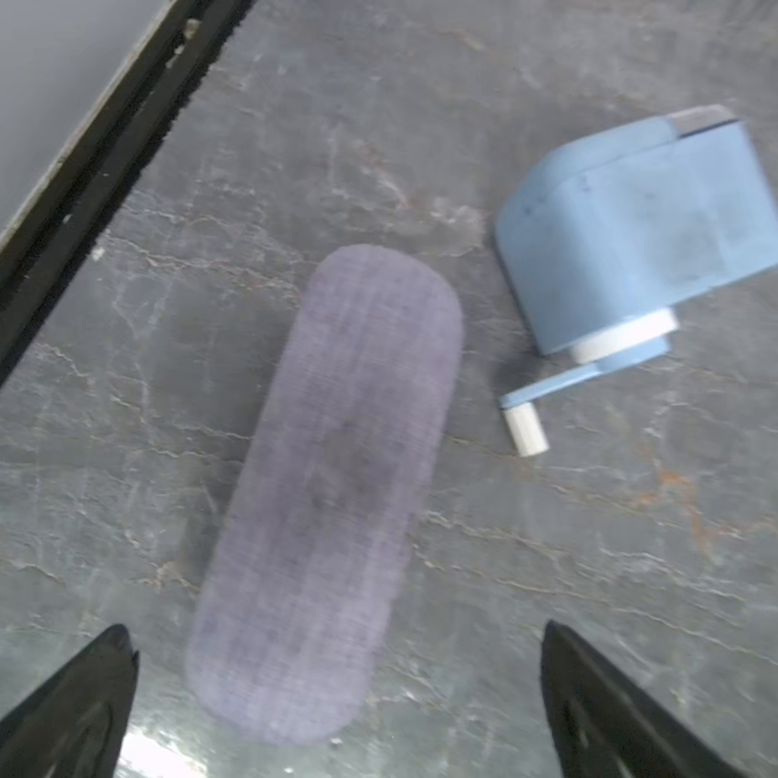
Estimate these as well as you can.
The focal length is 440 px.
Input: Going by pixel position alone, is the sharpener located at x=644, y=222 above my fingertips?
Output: Yes.
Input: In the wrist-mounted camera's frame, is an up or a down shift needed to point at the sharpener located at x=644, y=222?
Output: Up.
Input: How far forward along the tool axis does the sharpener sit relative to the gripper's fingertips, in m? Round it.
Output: Approx. 0.09 metres.
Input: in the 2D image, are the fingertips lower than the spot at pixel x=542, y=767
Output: No.
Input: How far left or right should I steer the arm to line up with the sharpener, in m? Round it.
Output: Right by 0.10 metres.
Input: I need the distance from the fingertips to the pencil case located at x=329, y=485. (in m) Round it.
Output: Approx. 0.05 metres.
